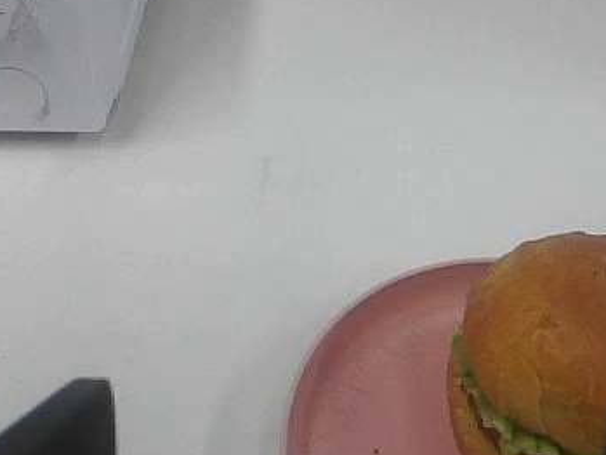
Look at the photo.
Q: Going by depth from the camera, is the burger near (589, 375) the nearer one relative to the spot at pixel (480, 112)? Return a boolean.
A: True
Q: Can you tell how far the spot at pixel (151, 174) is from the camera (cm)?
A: 52.0 cm
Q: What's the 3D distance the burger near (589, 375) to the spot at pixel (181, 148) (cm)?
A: 30.5 cm
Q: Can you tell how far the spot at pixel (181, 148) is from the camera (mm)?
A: 534 mm
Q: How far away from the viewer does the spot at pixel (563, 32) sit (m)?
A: 0.611 m
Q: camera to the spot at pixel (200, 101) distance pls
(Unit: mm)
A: 564 mm
